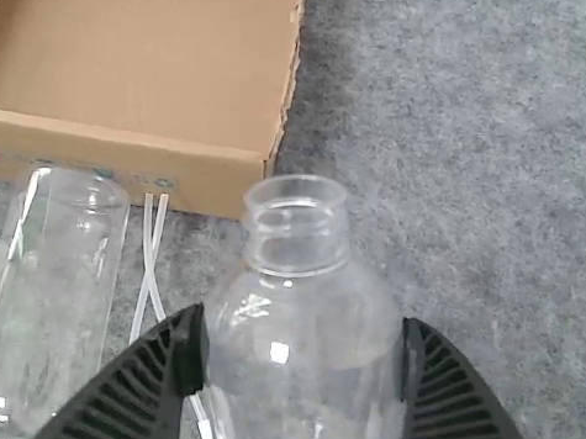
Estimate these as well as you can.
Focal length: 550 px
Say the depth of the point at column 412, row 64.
About 282 mm.
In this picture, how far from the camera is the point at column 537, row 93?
About 277 mm.
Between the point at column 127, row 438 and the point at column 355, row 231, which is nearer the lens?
The point at column 127, row 438.
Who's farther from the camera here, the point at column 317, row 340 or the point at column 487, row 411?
The point at column 317, row 340.
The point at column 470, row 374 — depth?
About 107 mm.
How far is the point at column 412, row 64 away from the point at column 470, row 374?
About 207 mm.
